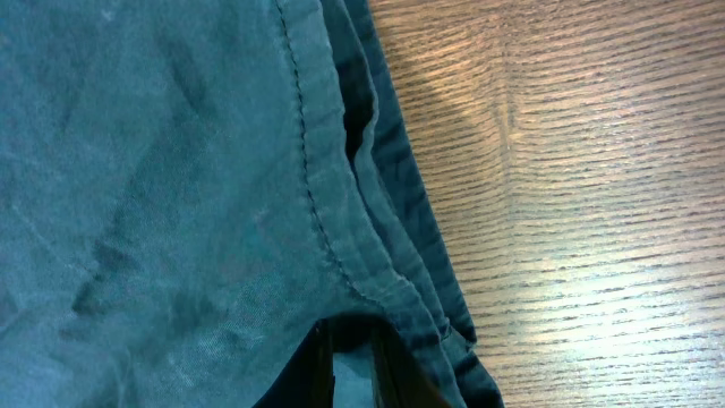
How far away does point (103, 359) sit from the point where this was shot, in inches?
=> It's roughly 5.5 in from the lens.
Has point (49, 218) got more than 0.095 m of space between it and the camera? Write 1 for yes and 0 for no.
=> 1
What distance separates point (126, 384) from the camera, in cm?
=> About 14.0 cm.
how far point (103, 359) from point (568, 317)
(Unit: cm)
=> 16.6 cm or so.
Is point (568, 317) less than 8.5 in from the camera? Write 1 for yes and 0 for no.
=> 1
